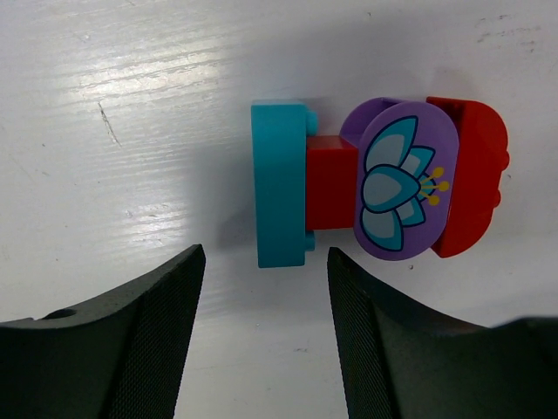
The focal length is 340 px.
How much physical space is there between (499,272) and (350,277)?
0.122 m

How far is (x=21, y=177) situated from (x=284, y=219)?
0.122 metres

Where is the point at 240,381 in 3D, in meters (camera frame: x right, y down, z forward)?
(-0.022, 0.101, 0.202)

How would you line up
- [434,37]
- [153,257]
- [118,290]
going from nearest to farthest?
1. [118,290]
2. [434,37]
3. [153,257]

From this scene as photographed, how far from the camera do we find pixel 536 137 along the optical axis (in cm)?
15.7

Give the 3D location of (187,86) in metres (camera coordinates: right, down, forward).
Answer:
(-0.038, -0.052, 0.141)

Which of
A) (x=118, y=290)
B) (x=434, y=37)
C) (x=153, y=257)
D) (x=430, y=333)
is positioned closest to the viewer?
(x=430, y=333)

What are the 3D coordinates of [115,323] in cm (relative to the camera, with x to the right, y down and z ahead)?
(-3.3, 2.3, 7.0)

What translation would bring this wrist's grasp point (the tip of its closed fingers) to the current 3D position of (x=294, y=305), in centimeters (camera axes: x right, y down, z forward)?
(1.5, 3.3, 3.5)

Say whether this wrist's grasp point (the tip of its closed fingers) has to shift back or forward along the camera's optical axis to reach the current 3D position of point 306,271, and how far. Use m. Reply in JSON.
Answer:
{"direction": "forward", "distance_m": 0.027}

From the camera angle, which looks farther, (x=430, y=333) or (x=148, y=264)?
(x=148, y=264)

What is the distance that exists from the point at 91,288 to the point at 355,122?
0.152 metres

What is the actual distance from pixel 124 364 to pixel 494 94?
0.172 meters

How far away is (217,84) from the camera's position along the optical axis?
0.465ft

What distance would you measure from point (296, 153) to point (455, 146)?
0.183ft

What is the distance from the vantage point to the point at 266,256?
0.130m

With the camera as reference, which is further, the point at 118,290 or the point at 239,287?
the point at 239,287

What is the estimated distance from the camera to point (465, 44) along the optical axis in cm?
14.1

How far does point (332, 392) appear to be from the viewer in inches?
8.22

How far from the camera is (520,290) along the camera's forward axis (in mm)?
188

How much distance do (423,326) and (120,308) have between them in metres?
0.068

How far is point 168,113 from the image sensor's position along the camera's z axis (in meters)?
0.145

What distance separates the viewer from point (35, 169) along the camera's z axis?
150 mm

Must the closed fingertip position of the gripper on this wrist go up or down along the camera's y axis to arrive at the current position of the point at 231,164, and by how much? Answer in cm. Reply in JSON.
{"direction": "up", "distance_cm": 3.9}

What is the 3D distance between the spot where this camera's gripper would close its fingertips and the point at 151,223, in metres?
0.057

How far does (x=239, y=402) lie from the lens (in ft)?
0.683

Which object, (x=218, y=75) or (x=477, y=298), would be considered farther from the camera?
(x=477, y=298)
